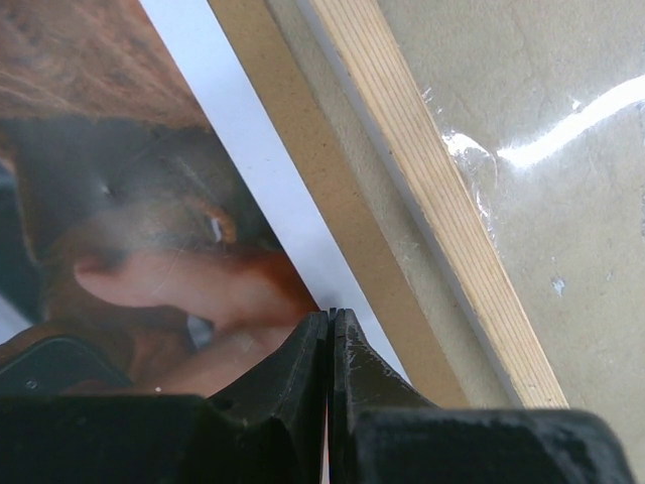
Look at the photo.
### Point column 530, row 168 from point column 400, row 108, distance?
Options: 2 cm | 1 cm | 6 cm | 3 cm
6 cm

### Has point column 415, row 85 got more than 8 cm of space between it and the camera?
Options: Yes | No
Yes

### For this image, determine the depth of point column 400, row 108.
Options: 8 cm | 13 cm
13 cm

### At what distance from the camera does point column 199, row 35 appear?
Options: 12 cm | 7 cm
12 cm

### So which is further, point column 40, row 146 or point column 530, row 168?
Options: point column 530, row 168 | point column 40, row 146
point column 530, row 168

